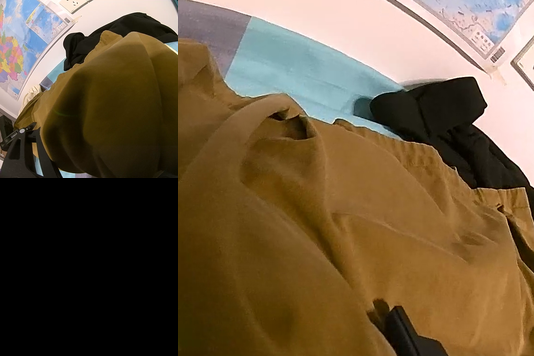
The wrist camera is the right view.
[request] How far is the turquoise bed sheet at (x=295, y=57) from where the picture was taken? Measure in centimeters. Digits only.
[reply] 31.1
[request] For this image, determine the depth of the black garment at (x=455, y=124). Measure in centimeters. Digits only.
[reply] 33.4
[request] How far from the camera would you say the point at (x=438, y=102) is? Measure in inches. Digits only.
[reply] 13.6
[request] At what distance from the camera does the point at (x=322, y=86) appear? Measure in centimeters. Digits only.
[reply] 34.0
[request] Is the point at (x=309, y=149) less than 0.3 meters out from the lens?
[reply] Yes.
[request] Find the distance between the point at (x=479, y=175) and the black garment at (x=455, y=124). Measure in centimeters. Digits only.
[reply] 6.7
